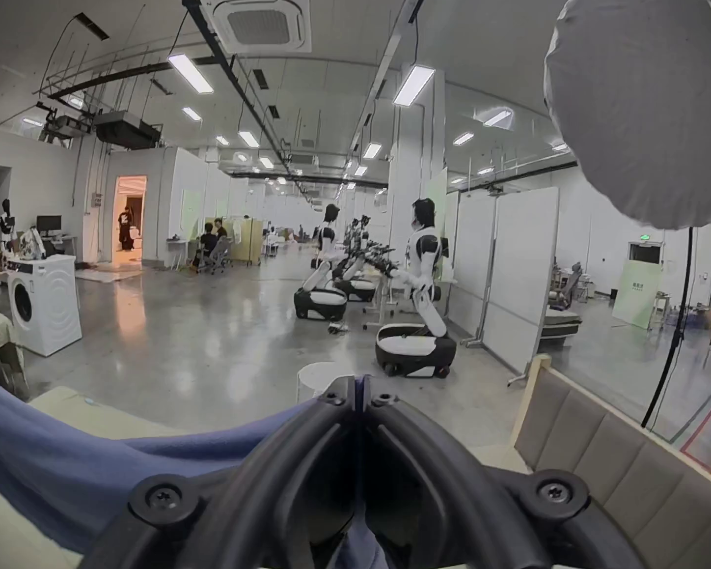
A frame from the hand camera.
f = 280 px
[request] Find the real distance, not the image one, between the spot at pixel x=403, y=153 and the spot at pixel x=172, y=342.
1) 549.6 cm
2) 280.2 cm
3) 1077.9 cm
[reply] 1
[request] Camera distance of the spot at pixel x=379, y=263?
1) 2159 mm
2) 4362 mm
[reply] 1
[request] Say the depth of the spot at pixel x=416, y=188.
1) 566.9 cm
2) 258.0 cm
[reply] 1
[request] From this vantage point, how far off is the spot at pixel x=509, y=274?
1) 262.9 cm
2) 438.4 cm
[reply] 1
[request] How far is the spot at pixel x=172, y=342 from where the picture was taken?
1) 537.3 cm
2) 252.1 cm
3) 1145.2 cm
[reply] 2
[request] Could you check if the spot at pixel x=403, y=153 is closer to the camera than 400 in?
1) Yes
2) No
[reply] 1
